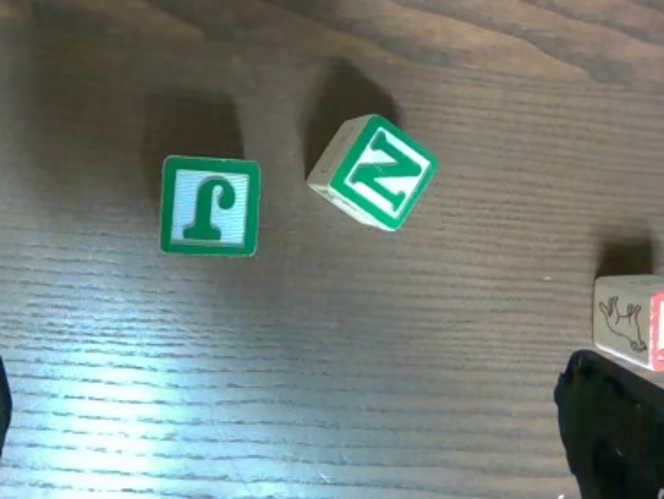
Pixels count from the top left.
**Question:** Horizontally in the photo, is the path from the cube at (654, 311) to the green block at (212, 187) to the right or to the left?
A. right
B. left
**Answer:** B

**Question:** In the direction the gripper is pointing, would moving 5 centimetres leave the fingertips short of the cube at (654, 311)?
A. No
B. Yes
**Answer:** B

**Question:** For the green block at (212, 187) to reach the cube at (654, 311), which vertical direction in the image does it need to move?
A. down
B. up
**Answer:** A

